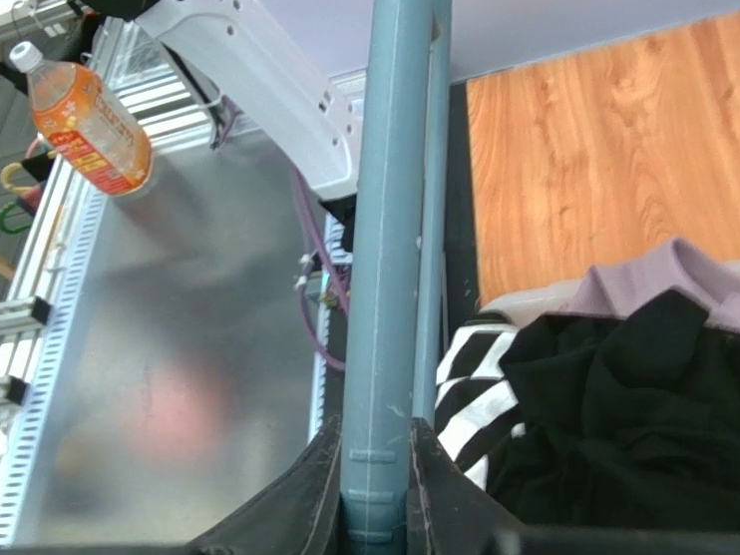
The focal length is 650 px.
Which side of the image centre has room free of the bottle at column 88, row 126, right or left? right
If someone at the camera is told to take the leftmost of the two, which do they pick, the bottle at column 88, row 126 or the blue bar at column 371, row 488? the bottle
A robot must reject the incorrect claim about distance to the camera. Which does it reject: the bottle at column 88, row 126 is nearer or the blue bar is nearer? the bottle is nearer
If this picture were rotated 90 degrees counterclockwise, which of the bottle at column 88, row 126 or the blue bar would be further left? the bottle
